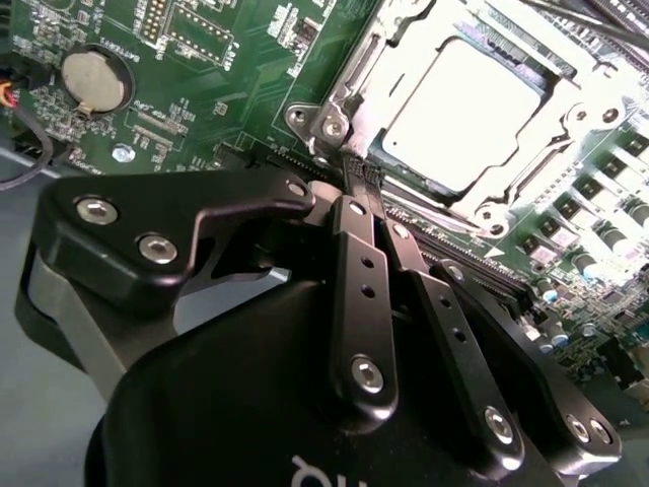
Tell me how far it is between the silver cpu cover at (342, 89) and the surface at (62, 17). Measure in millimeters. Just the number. 93
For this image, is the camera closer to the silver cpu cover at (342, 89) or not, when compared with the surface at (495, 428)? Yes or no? no
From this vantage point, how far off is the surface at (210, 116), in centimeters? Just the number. 14.5
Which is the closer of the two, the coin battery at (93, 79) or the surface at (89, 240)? surface at (89, 240)
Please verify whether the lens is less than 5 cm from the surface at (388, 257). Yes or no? no
